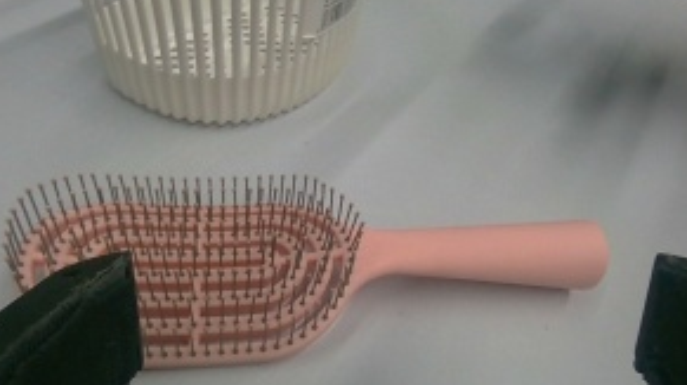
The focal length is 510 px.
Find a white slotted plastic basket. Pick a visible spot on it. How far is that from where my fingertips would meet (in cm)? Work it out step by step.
Where the fingertips would meet: at (388, 265), depth ≈ 11.2 cm
White slotted plastic basket: at (225, 27), depth ≈ 21.8 cm
Ahead = object depth − fingertip depth = 21.8 − 11.2 = 10.6 cm
Right of the fingertips ≈ -6.0 cm
Down from the fingertips ≈ -9.6 cm
Straight-line distance = √(ahead² + right² + down²) = √(10.6² + (-6.0)² + (-9.6)²) = 15.5 cm
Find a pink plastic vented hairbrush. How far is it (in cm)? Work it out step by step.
Position in the image: (256, 251)
Opposite edges: (12, 271), (603, 271)
Size in the image = 603 − 12 = 591 px
Physical size ≈ 22.3 cm
Depth = focal length × physical size ÷ size in the image = 510 × 22.3 ÷ 591 = 19.2 cm
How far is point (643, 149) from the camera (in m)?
0.302
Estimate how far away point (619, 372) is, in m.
0.204
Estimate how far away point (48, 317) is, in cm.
6.5
